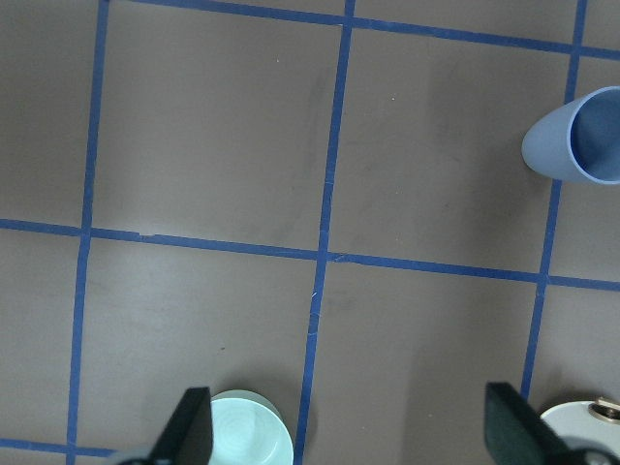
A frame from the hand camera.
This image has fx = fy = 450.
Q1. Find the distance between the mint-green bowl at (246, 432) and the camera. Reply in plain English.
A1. It's roughly 487 millimetres from the lens.

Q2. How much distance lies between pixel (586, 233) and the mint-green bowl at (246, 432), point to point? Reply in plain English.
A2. They're about 421 millimetres apart.

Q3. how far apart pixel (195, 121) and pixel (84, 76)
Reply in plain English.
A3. My estimate is 119 millimetres.

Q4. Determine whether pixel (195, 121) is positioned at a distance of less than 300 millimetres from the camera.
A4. No

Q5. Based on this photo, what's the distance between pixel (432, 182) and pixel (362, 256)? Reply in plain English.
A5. Close to 105 millimetres.

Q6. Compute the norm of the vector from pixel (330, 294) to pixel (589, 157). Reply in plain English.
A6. Straight line: 290 millimetres.

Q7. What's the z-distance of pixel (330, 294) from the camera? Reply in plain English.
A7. Pixel (330, 294) sits about 477 millimetres away.

